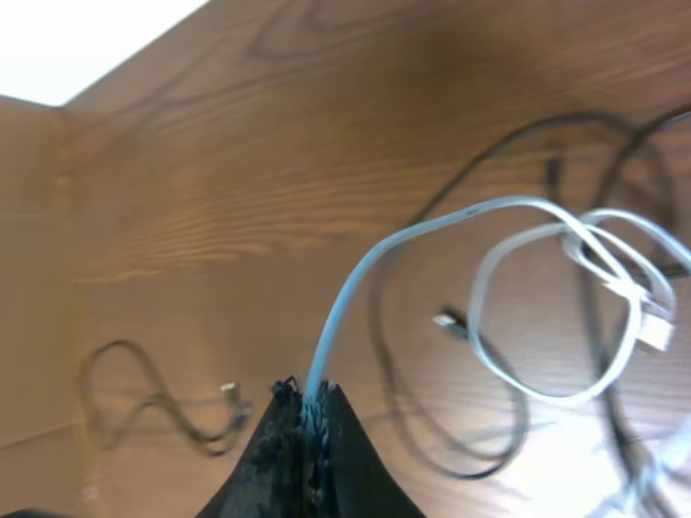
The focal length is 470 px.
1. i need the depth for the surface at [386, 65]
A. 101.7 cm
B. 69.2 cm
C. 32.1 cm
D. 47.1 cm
D
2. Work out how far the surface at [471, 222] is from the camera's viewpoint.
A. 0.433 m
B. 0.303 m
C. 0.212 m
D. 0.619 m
A
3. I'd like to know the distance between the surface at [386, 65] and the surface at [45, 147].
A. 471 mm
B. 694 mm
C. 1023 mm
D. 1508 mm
B
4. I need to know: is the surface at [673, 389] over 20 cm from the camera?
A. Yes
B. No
A
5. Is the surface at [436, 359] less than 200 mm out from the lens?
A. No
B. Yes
A
